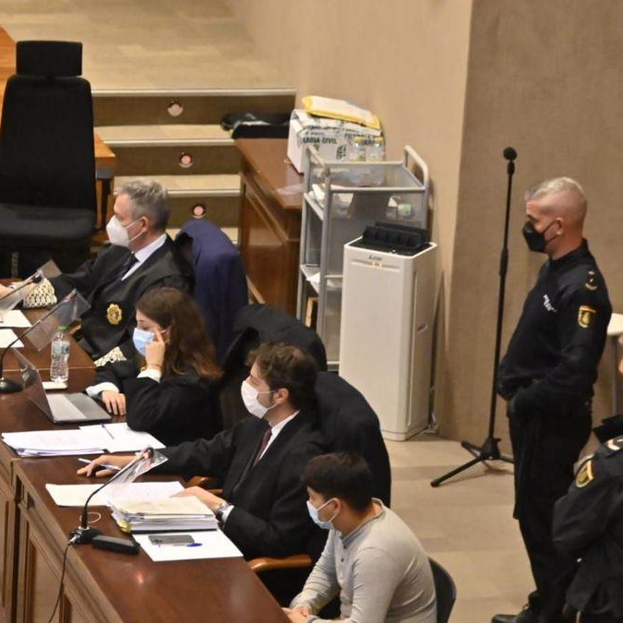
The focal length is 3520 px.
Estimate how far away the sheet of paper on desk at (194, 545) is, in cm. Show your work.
Edge pixels: (141, 549), (234, 544)
Physical size across the view ≈ 25.2 cm
Apparent size = √((234 - 141)² + (549 - 544)²) = 93 px
Distance from the camera = focal length · physical size / apparent size = 3520 · 25.2 / 93 = 953.8 cm
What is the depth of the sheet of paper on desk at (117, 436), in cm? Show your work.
Edge pixels: (80, 427), (164, 446)
Physical size across the view ≈ 27.6 cm
Apparent size = √((164 - 80)² + (446 - 427)²) = 86 px
Distance from the camera = focal length · physical size / apparent size = 3520 · 27.6 / 86 = 1129.7 cm
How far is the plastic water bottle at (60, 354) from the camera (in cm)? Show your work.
Edge pixels: (62, 329), (58, 384)
Physical size across the view ≈ 19.3 cm
Apparent size = √((62 - 58)² + (384 - 329)²) = 55 px
Distance from the camera = focal length · physical size / apparent size = 3520 · 19.3 / 55 = 1235.2 cm
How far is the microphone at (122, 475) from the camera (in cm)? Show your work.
Edge pixels: (148, 448), (130, 554)
Physical size across the view ≈ 29.4 cm
Apparent size = √((148 - 130)² + (554 - 448)²) = 108 px
Distance from the camera = focal length · physical size / apparent size = 3520 · 29.4 / 108 = 958.2 cm
